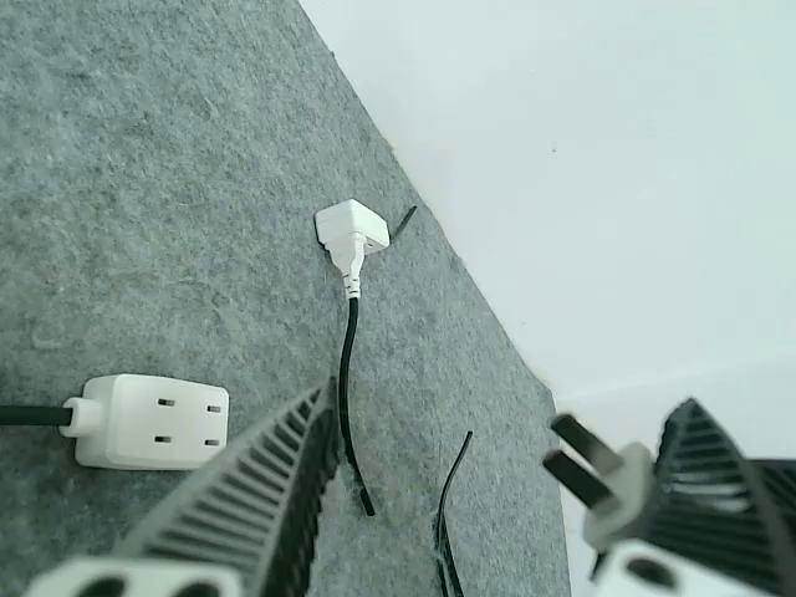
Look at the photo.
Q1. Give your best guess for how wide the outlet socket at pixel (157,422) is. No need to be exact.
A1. 3 centimetres

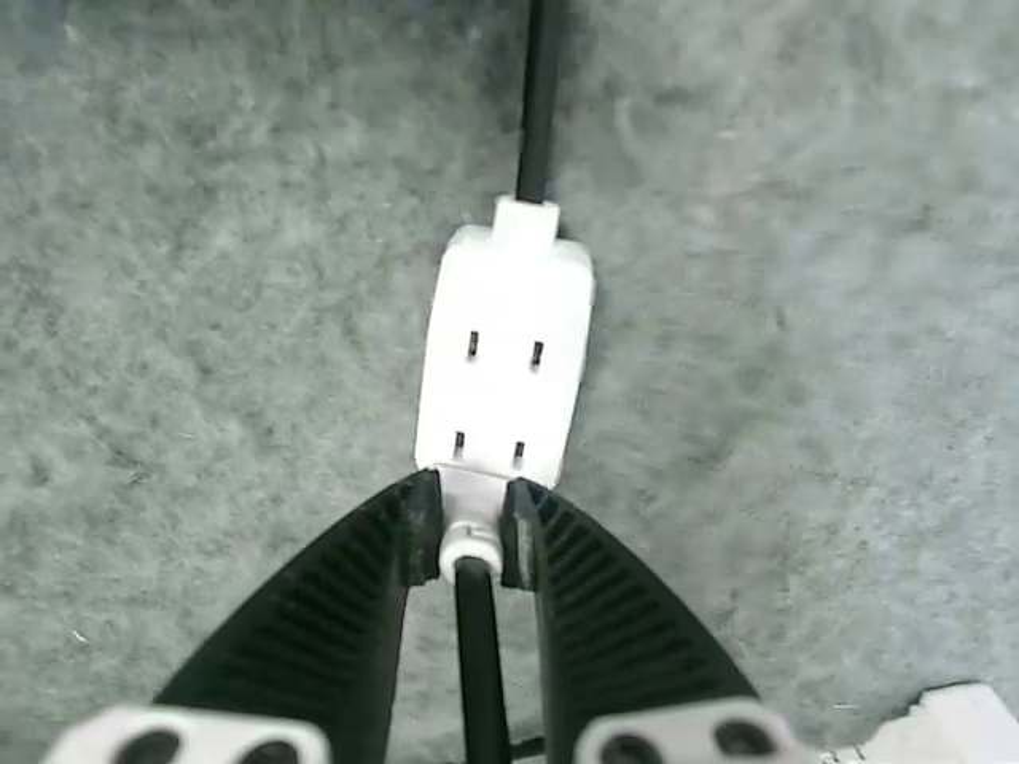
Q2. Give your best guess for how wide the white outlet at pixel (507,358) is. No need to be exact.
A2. 3 centimetres

